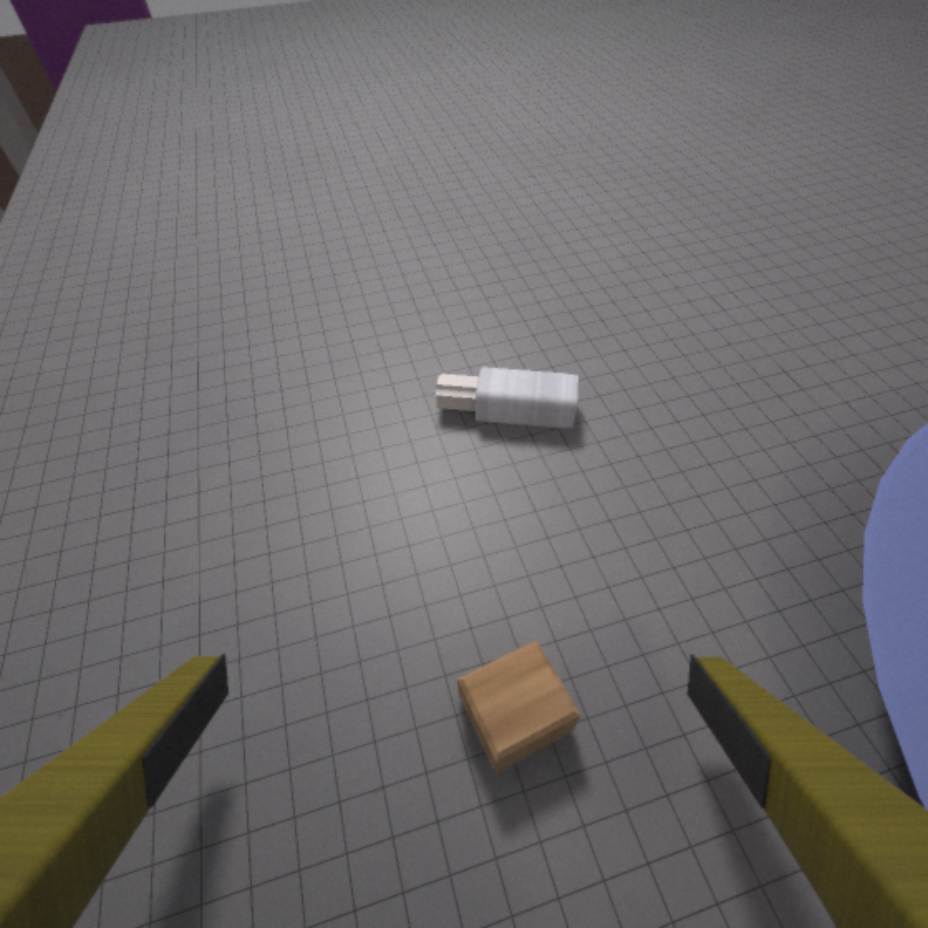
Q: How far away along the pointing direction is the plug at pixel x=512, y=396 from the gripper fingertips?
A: 8.0 cm
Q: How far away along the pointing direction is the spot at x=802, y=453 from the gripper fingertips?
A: 7.4 cm
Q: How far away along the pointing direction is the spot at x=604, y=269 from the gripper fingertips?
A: 16.6 cm
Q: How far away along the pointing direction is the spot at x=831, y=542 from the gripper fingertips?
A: 4.6 cm
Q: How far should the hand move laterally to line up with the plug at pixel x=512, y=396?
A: Right 1.9 cm
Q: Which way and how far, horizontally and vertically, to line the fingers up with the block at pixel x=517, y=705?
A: Right 1.4 cm; down 0.7 cm
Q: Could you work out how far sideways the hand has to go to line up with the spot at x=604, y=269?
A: Right 6.9 cm
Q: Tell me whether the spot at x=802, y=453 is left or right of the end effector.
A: Right
